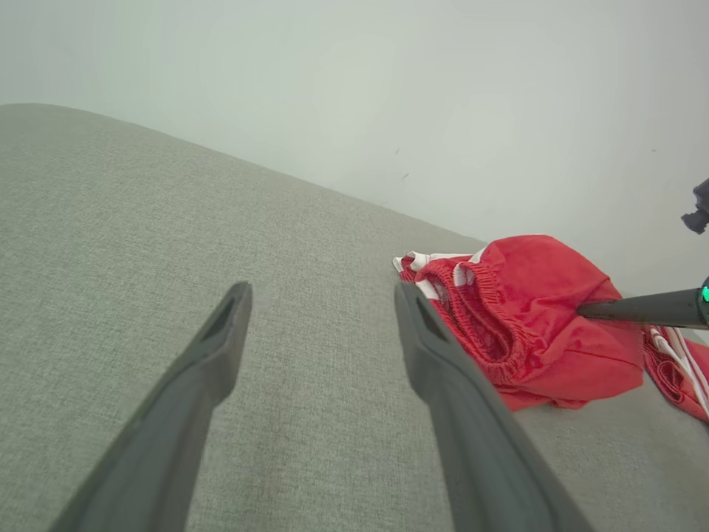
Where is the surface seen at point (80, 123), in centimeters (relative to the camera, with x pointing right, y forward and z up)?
(-28.4, 33.4, 14.8)

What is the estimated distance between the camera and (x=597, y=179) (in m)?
0.66

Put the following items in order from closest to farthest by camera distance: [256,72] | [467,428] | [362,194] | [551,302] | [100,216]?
[467,428] < [100,216] < [551,302] < [256,72] < [362,194]

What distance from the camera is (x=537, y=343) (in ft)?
0.85

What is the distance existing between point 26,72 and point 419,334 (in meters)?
0.69

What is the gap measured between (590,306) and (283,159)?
0.46 meters

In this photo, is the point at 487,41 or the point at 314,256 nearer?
the point at 314,256

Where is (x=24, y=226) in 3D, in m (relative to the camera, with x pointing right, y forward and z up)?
(-0.210, 0.203, 0.025)

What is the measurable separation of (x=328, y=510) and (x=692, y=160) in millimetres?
820

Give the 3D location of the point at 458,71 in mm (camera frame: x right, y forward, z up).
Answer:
(150, 527, 284)

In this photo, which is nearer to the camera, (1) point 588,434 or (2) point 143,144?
(1) point 588,434

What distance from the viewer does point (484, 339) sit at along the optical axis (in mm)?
270

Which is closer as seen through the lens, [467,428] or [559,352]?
[467,428]

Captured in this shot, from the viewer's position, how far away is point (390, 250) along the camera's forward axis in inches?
13.82

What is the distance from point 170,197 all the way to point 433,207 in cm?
47.9

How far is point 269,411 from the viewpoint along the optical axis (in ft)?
0.60

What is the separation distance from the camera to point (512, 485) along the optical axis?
5.9 cm

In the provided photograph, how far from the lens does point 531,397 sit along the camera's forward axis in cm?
26.2

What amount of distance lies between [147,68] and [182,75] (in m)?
0.05

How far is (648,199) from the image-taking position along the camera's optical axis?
0.69 meters

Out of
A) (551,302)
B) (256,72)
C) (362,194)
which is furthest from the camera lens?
(362,194)

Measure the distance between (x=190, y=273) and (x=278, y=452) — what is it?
12.2 centimetres

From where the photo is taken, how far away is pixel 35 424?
0.448 ft
